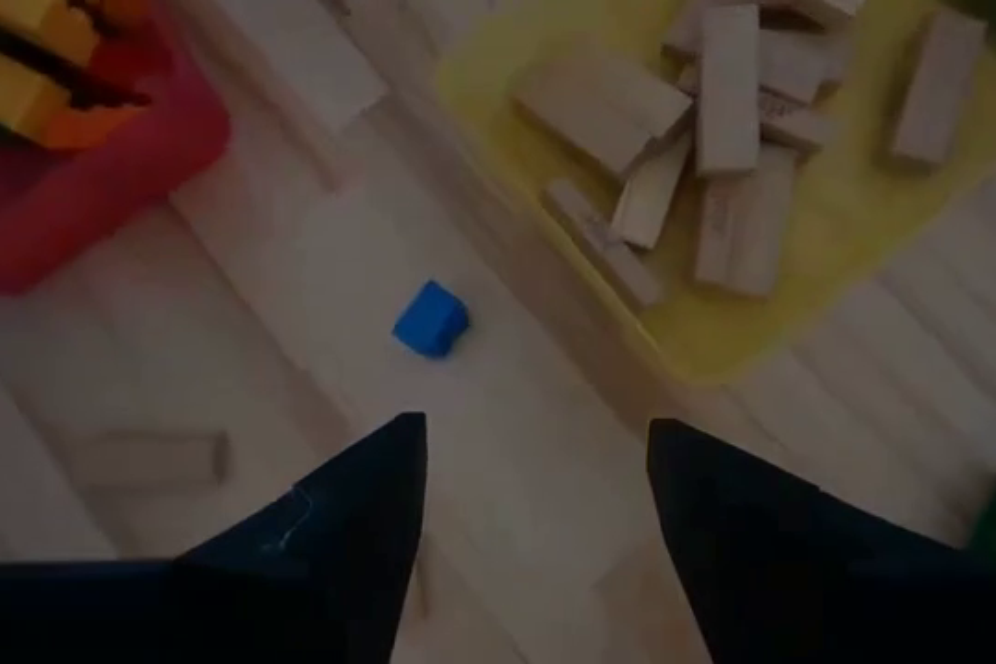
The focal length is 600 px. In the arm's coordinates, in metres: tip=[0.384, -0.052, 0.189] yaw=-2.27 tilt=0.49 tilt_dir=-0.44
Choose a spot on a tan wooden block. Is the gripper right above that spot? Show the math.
Tan wooden block: pixel (554, 94)
Where the gripper would land: (562, 413)
Error right in the picture ≈ -0.003 m
Error up in the picture ≈ 0.158 m
Picture right, in the arm's axes = (cos(yaw), sin(yaw)) = (cos(-2.27), sin(-2.27)) = (-0.644, -0.765)
Picture up, in the arm's axes = (-sin(yaw), cos(yaw)) = (0.765, -0.644)
Move = error right × picture right + error up × picture up = -0.003 × (-0.644, -0.765) + 0.158 × (0.765, -0.644) = (0.123, -0.099) m
New position = tip + move = (0.384, -0.052) + (0.123, -0.099) = (0.507, -0.151) m
Distance to move = √(0.123² + (-0.099)²) = 0.158 m
Lined up (within 0.02 m)? 0.158 ≥ 0.02, so no
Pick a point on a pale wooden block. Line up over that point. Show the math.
Pale wooden block: pixel (650, 192)
Where the gripper would land: (562, 413)
Error right in the picture ≈ 0.044 m
Error up in the picture ≈ 0.108 m
Picture right, in the arm's axes = (cos(yaw), sin(yaw)) = (cos(-2.27), sin(-2.27)) = (-0.644, -0.765)
Picture up, in the arm's axes = (-sin(yaw), cos(yaw)) = (0.765, -0.644)
Move = error right × picture right + error up × picture up = 0.044 × (-0.644, -0.765) + 0.108 × (0.765, -0.644) = (0.054, -0.103) m
New position = tip + move = (0.384, -0.052) + (0.054, -0.103) = (0.438, -0.155) m
Distance to move = √(0.054² + (-0.103)²) = 0.116 m
Lined up already (within 0.02 m)? 0.116 ≥ 0.02, so no
